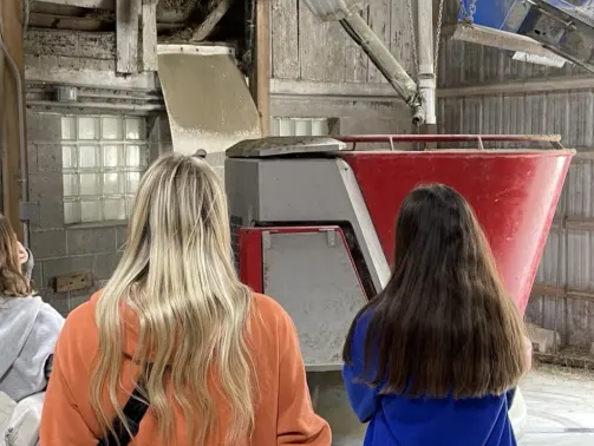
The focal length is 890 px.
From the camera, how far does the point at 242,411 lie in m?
1.57

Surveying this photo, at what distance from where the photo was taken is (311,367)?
4546mm

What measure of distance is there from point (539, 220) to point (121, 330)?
11.1ft

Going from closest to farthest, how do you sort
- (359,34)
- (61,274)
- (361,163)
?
(361,163)
(359,34)
(61,274)

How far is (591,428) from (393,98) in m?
3.99

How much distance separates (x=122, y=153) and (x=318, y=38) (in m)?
2.23

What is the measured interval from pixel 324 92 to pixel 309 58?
13.4 inches

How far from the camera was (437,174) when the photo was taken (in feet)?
13.9

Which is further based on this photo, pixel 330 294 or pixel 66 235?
pixel 66 235

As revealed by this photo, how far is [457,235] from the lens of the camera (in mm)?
2086

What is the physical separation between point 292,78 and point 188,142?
4.69ft

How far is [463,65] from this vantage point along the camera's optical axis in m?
8.80

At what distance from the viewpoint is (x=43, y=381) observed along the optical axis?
2.29 meters

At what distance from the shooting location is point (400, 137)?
14.8 ft

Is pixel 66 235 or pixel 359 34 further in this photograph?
pixel 66 235

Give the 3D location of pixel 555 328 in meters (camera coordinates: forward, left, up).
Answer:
(8.33, -2.41, -0.98)

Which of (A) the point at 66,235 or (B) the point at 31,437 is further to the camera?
(A) the point at 66,235

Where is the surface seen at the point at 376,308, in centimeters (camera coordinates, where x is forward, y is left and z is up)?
(213, -19, -20)

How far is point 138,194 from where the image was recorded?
1666 millimetres

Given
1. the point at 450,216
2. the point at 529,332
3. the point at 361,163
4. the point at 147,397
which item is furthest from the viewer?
the point at 529,332

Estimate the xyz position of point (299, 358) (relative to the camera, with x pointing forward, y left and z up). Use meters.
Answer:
(1.68, 0.00, -0.25)

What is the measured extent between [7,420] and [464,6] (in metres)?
3.01

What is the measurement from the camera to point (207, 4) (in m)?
7.64
